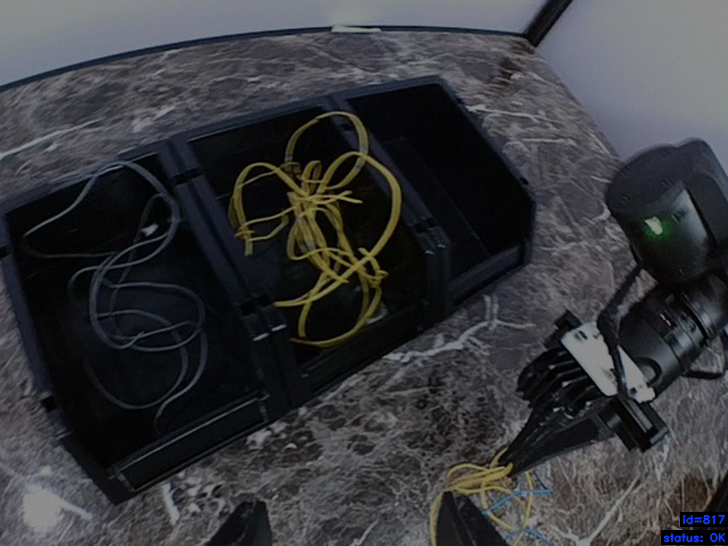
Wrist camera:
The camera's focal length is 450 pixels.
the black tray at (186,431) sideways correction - 8.8 cm left.
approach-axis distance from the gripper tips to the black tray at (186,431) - 10.8 cm.
